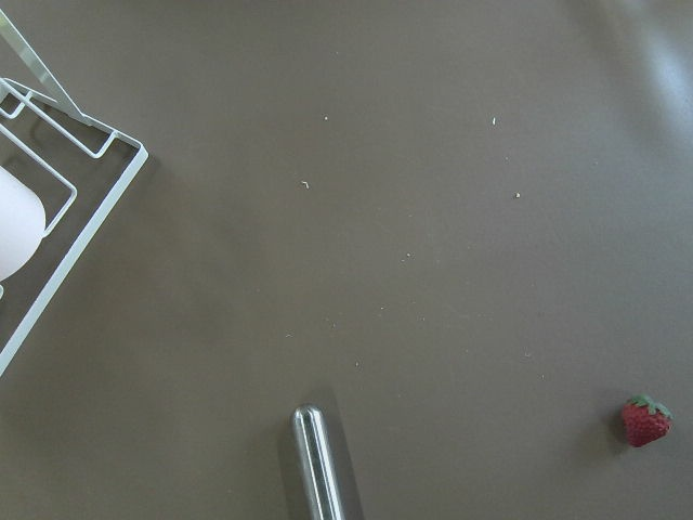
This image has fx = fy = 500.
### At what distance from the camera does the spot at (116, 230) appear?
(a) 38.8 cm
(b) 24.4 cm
a

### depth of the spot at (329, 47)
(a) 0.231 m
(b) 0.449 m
b

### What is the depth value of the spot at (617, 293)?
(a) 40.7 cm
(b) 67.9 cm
a

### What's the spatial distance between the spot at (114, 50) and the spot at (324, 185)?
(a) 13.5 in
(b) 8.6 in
b

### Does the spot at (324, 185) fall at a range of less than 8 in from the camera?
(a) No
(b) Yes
a

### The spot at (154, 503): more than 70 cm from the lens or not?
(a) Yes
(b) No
b

